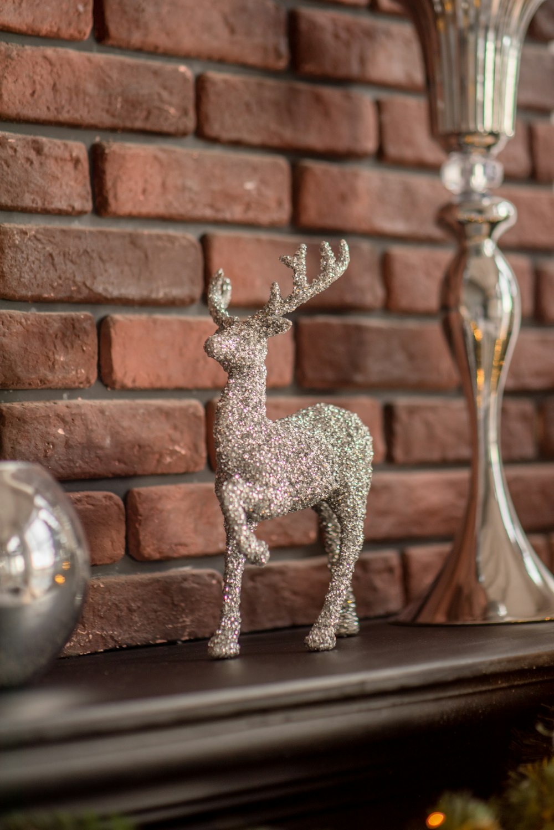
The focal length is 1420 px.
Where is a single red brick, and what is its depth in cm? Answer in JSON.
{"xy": [191, 184], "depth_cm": 149.8}
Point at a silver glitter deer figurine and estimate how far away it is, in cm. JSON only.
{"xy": [283, 456], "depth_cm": 129.4}
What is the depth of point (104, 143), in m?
1.44
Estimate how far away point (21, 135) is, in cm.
139.0
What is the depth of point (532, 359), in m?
1.77
